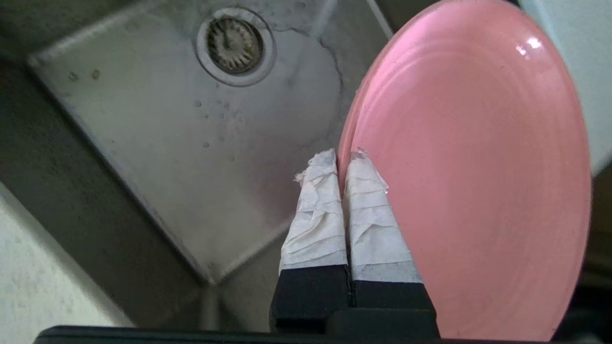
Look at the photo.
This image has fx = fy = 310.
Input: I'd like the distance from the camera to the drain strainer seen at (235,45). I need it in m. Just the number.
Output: 0.469
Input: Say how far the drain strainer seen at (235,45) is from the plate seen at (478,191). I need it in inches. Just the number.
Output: 16.0
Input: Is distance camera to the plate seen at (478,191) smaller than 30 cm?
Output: yes
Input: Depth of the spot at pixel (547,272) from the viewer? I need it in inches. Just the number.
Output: 7.4
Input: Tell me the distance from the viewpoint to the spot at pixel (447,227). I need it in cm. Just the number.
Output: 18.1
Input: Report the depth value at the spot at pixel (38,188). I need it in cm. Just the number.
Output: 24.6
